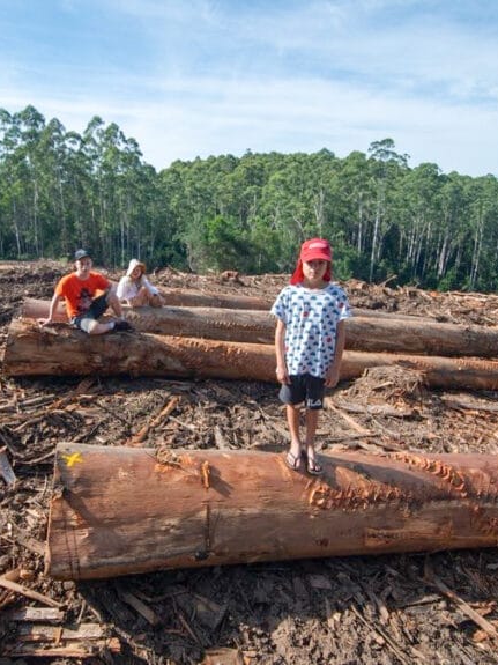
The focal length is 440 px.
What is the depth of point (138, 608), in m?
2.84
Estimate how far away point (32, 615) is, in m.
2.73
